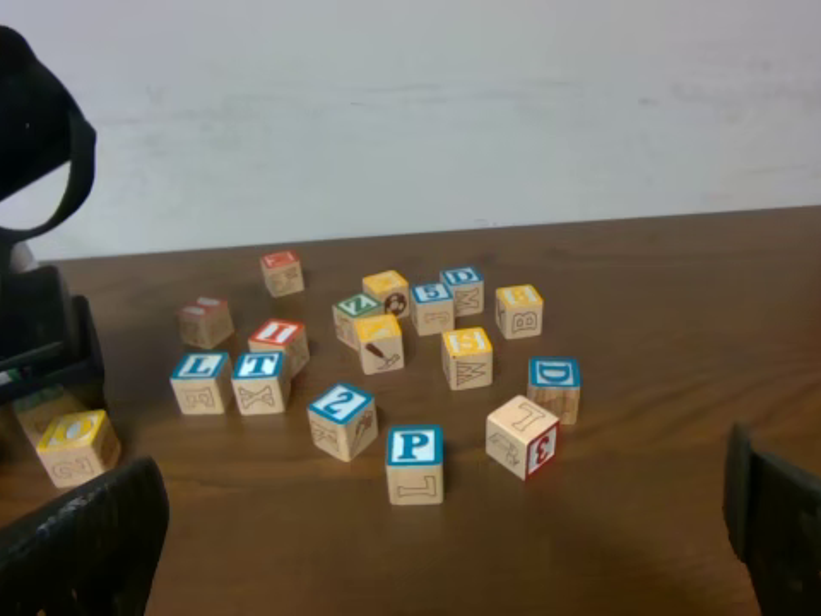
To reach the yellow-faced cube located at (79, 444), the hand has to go left.
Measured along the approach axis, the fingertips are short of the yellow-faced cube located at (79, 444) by one hundred seventy-six millimetres.
